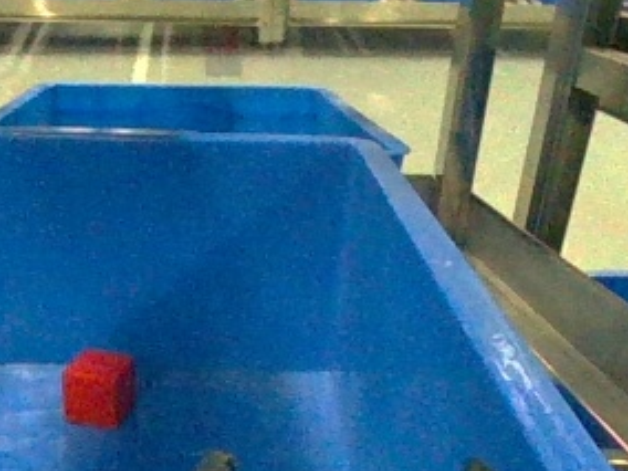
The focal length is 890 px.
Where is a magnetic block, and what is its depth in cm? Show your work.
Location: (96, 385)
Endpoints: (99, 350), (99, 427)
Size in the image = 427 - 350 = 77 px
True size ≈ 4.8 cm
Distance from the camera = focal length · true size / size in the image = 890 · 4.8 / 77 = 55.5 cm
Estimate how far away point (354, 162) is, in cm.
56.2
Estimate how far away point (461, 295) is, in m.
0.316
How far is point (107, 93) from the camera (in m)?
0.995
